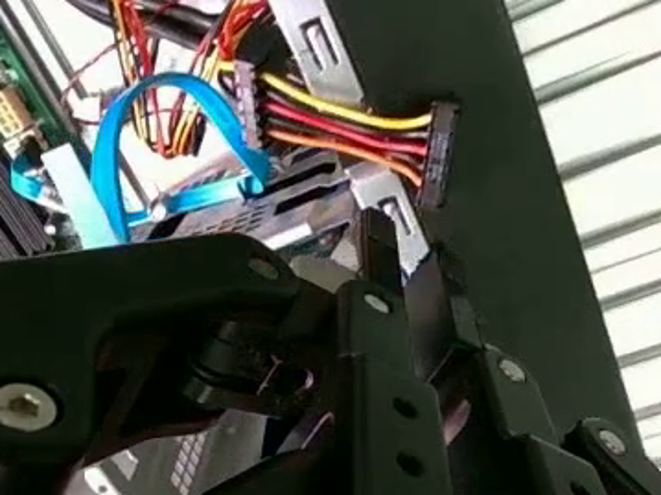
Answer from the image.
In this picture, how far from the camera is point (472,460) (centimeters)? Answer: around 11.0cm
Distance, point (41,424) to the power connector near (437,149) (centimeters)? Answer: around 11.3cm
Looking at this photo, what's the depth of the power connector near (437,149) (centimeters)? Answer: around 16.3cm
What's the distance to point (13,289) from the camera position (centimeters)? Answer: around 8.3cm
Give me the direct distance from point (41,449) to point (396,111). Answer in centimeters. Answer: around 12.8cm
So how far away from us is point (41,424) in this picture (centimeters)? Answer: around 6.9cm
